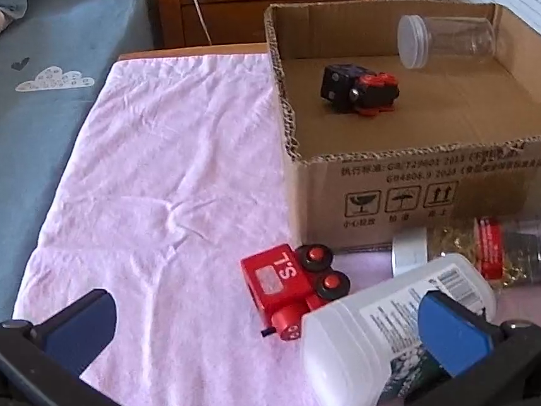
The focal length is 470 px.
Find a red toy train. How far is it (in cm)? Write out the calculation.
Location: (291, 284)
Opposite edges: (255, 302), (343, 274)
Span in pixels = sqrt((343 - 255)**2 + (302 - 274)**2) = 92 px
Real span ~ 4.8 cm
Distance = focal length * real span / span in pixels = 470 * 4.8 / 92 = 24.5 cm
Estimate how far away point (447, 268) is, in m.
0.200
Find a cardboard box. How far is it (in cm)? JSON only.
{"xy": [478, 165], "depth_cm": 24.7}
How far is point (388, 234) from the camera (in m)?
0.278
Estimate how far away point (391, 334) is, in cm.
17.7
